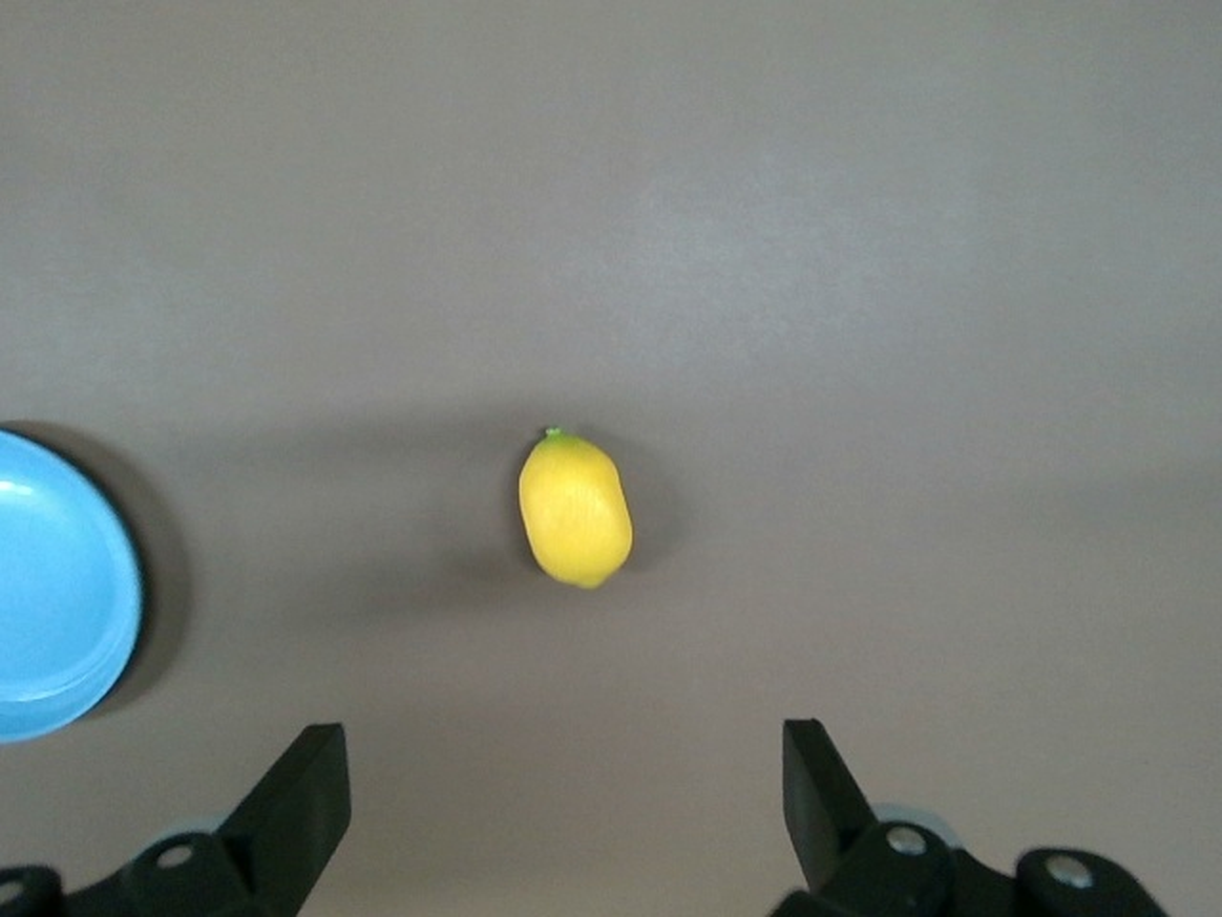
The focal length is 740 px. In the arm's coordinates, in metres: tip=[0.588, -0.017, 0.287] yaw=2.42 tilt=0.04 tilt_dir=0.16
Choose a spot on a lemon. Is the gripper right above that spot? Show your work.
Lemon: pixel (569, 495)
Where the gripper would land: (602, 505)
Error right in the picture: about -0.017 m
Error up in the picture: about 0.006 m
Picture right, in the arm's axes = (cos(yaw), sin(yaw)) = (cos(2.42), sin(2.42)) = (-0.751, 0.661)
Picture up, in the arm's axes = (-sin(yaw), cos(yaw)) = (-0.661, -0.751)
Move = error right * picture right + error up * picture up = -0.017 * (-0.751, 0.661) + 0.006 * (-0.661, -0.751) = (0.009, -0.016) m
Goal = tip + move = (0.588, -0.017) + (0.009, -0.016) = (0.597, -0.033) m
Length of the move = sqrt(0.009^2 + (-0.016)^2) = 0.018 m
Lined up (within 0.02 m)? 0.018 < 0.02, so yes
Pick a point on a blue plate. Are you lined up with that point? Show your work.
Blue plate: pixel (69, 564)
Where the gripper would land: (602, 505)
Error right in the picture: about -0.335 m
Error up in the picture: about -0.043 m
Picture right, in the arm's axes = (cos(yaw), sin(yaw)) = (cos(2.42), sin(2.42)) = (-0.751, 0.661)
Picture up, in the arm's axes = (-sin(yaw), cos(yaw)) = (-0.661, -0.751)
Move = error right * picture right + error up * picture up = -0.335 * (-0.751, 0.661) + (-0.043) * (-0.661, -0.751) = (0.280, -0.189) m
Goal = tip + move = (0.588, -0.017) + (0.280, -0.189) = (0.868, -0.206) m
Length of the move = sqrt(0.280^2 + (-0.189)^2) = 0.338 m
Lined up (within 0.02 m)? 0.338 >= 0.02, so no
